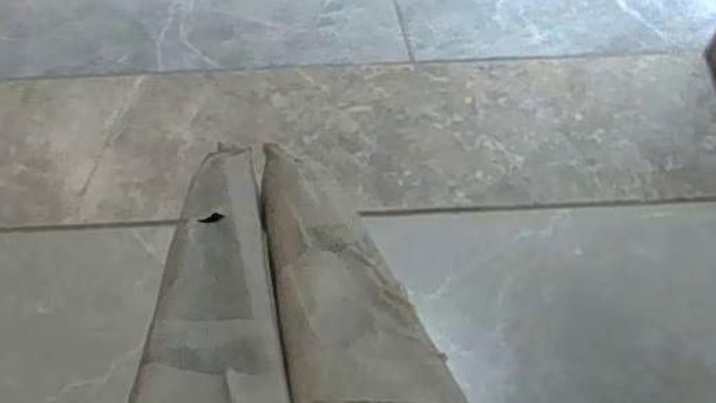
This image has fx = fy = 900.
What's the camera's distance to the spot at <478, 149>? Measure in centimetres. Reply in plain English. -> The distance between the lens and the spot at <478, 149> is 108.3 cm.
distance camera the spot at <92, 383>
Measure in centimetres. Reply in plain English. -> From where the picture was taken, the spot at <92, 383> is about 81.3 cm away.
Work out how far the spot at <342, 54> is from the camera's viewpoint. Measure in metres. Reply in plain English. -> In camera coordinates, the spot at <342, 54> has a depth of 1.169 m.
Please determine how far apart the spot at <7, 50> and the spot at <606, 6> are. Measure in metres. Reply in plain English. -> Going straight from the spot at <7, 50> to the spot at <606, 6> covers 0.797 m.
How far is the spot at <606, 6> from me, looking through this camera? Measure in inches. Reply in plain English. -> Relative to the camera, the spot at <606, 6> sits at a depth of 50.9 in.
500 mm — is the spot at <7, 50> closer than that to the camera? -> No.
